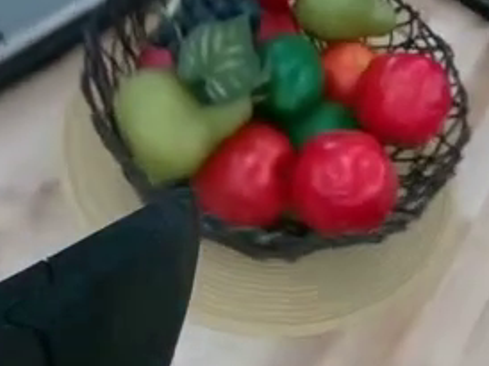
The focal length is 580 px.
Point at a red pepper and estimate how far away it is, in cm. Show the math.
Pixel: (240, 184)
Edge pixels: (219, 217), (285, 136)
Span in the image = sqrt((285 - 219)**2 + (217 - 136)**2) = 104 px
Actual span ~ 7.6 cm
Distance = focal length * actual span / span in the image = 580 * 7.6 / 104 = 42.4 cm
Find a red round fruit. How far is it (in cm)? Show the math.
Pixel: (343, 193)
Edge pixels: (293, 183), (397, 183)
Span in the image = 397 - 293 = 104 px
Actual span ~ 7.6 cm
Distance = focal length * actual span / span in the image = 580 * 7.6 / 104 = 42.4 cm
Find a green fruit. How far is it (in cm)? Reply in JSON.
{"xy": [343, 11], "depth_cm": 51.0}
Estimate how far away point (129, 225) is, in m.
0.088
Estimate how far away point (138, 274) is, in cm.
7.9
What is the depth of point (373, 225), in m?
0.424
